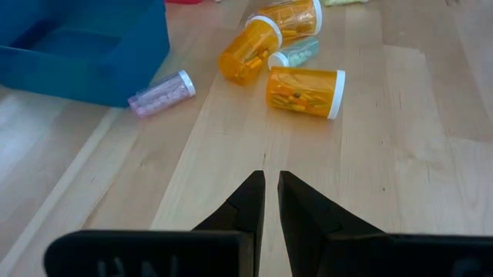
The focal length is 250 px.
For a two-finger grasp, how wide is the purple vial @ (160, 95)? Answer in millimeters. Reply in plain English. The breadth of the purple vial @ (160, 95) is about 26 mm.
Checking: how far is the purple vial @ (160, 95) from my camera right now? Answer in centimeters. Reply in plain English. The distance between the lens and the purple vial @ (160, 95) is 24.3 cm.
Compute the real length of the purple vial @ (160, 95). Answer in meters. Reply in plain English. The length of the purple vial @ (160, 95) is about 0.062 m.
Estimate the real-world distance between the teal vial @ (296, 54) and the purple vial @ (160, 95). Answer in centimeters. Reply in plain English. The Euclidean distance from the teal vial @ (296, 54) to the purple vial @ (160, 95) measures 15.1 cm.
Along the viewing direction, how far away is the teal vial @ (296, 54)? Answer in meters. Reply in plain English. The camera sees the teal vial @ (296, 54) at a depth of 0.274 m.
